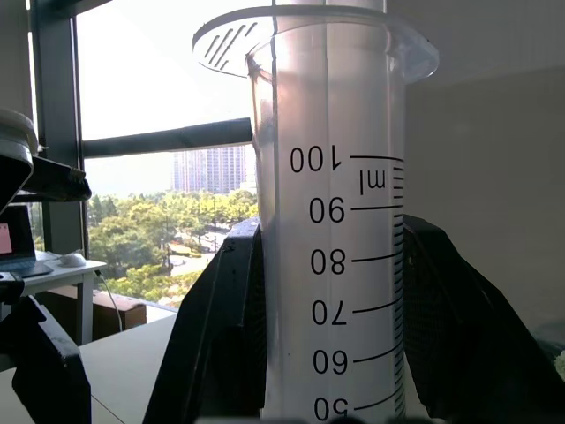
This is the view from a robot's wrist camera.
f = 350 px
Input: What is the distance between the spot at pixel (x=344, y=177) and the spot at pixel (x=316, y=118), measured point to point? Report lengths in cm.
Output: 1.3 centimetres.
Input: How far away does the spot at pixel (x=16, y=387) sit from the point where this was shot?
a. 31.2 centimetres b. 20.7 centimetres c. 13.7 centimetres
Output: c
Input: Is the spot at pixel (x=304, y=374) more than 3.5 centimetres from where the picture was taken?
a. No b. Yes
Output: b
Input: Estimate the distance that separates the spot at pixel (x=374, y=99) and the spot at pixel (x=344, y=114). Report lengths in cm.
Output: 0.7 centimetres.
Input: Could you estimate how far the spot at pixel (x=284, y=360) is from the camera?
a. 49.7 centimetres b. 26.8 centimetres c. 7.8 centimetres d. 14.5 centimetres
Output: c
Input: Give me the range from the camera to the spot at pixel (x=344, y=114).
a. 11.6 centimetres b. 7.0 centimetres c. 4.2 centimetres
Output: b
Input: Quick one: depth of the spot at pixel (x=344, y=177)?
a. 1.7 centimetres b. 0.9 centimetres c. 6.9 centimetres d. 3.5 centimetres
Output: c
Input: How far is the spot at pixel (x=374, y=99) from me, looking through this camera?
a. 4.4 centimetres b. 7.1 centimetres
Output: b
